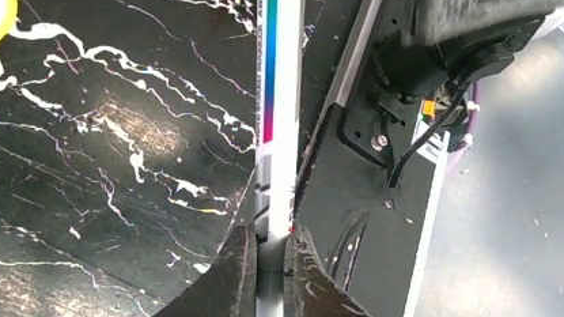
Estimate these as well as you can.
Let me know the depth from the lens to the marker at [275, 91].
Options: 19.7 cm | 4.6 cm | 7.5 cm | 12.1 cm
12.1 cm
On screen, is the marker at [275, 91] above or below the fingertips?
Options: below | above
above
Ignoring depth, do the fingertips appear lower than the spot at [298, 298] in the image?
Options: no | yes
no
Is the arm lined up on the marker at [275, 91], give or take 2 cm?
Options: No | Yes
No
